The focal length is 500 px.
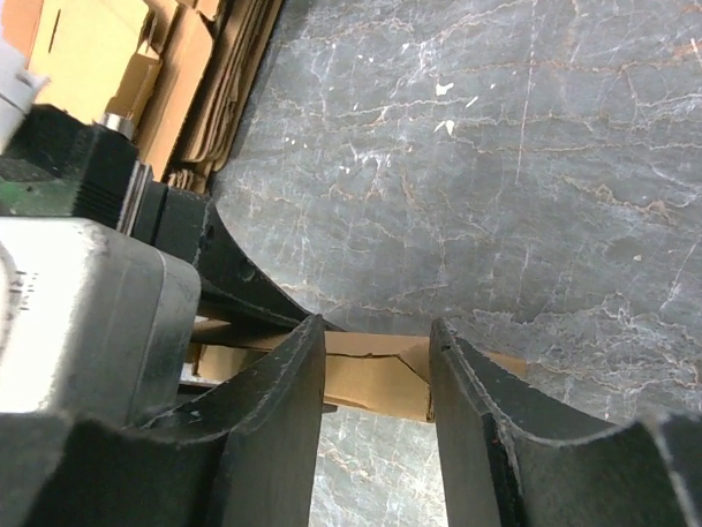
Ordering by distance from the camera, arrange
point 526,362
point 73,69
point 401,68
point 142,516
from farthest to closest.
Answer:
point 73,69, point 401,68, point 526,362, point 142,516

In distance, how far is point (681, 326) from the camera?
0.186 m

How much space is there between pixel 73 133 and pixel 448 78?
0.238 metres

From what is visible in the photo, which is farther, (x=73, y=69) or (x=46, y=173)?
(x=73, y=69)

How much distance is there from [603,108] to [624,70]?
1.9 centimetres

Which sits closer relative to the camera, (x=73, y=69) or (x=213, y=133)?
(x=213, y=133)

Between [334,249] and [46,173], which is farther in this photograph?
[334,249]

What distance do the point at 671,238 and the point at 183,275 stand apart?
0.193m

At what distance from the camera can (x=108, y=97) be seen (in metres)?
0.406

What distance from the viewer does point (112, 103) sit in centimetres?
40.3

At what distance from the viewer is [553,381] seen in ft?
0.696

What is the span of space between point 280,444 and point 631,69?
0.744 ft

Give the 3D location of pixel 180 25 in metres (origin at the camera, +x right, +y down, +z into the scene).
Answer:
(-0.136, -0.190, 0.408)

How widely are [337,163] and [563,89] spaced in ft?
0.468

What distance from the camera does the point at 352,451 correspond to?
0.887 ft

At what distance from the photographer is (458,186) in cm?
26.3

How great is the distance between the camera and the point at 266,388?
0.091m

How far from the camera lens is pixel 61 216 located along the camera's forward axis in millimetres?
77

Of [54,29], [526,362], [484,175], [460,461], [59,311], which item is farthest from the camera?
[54,29]

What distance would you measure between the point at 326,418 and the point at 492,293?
0.121 m

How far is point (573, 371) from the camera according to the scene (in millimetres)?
208

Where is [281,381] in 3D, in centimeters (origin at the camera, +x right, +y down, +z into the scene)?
(-1.3, 2.2, 9.4)

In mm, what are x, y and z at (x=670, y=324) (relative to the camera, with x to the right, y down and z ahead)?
(127, 24, 189)
